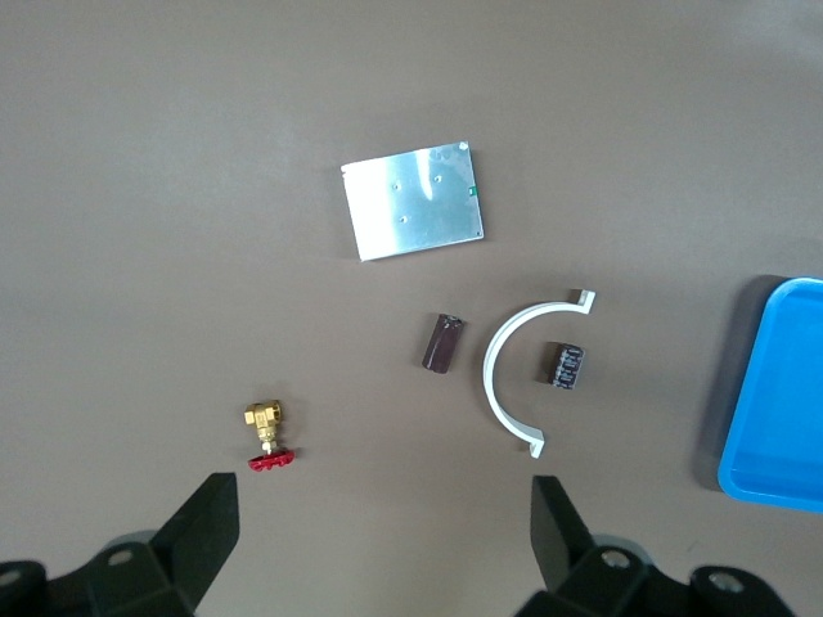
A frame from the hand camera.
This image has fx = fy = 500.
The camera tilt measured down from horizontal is 81 degrees.
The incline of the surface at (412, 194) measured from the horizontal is 2 degrees.
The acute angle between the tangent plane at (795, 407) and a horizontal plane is 0 degrees.
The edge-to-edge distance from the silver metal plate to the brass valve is 20 cm.
